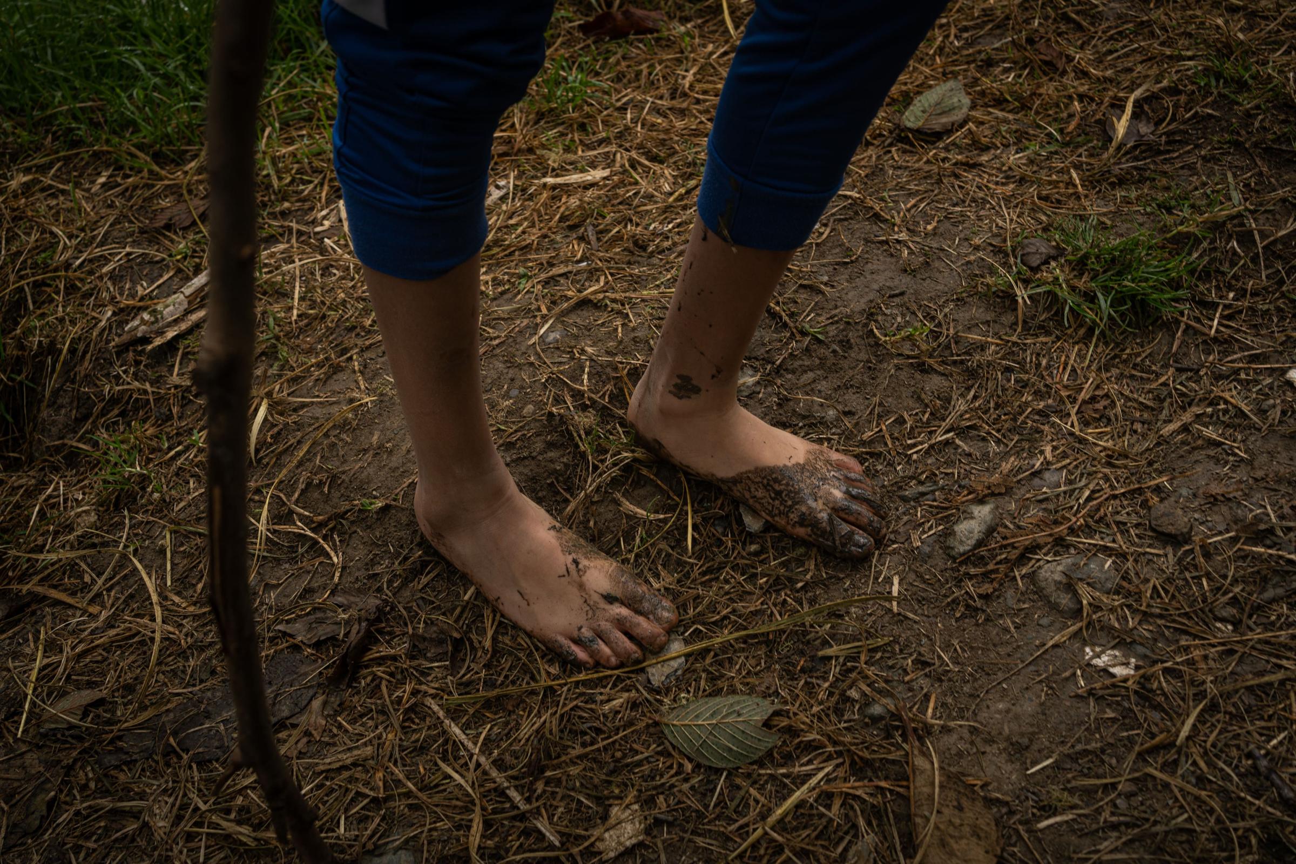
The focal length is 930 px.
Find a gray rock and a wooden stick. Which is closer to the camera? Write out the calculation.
Gray rock: at (1070, 574), depth: about 63.3 cm
Wooden stick: at (494, 772), depth: about 57.5 cm
Comparison: 57.5 < 63.3
Answer: wooden stick
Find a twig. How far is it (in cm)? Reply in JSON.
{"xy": [679, 653], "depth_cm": 61.7}
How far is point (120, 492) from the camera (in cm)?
72.0
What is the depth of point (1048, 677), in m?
0.593
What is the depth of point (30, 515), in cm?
72.3
